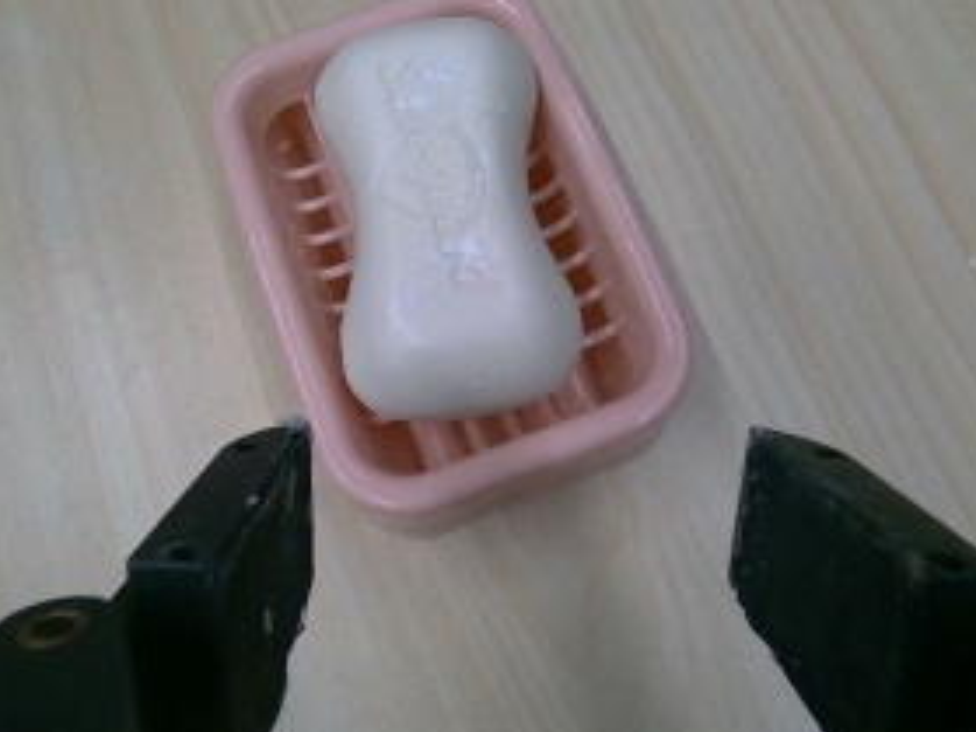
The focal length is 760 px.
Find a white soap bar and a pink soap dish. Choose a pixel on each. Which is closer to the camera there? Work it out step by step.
White soap bar: pixel (463, 313), depth: about 14.9 cm
Pink soap dish: pixel (428, 471), depth: about 17.1 cm
Comparison: 14.9 < 17.1
Answer: white soap bar
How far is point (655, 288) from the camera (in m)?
0.165
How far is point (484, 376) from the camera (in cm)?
15.2
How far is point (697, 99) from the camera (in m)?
0.211
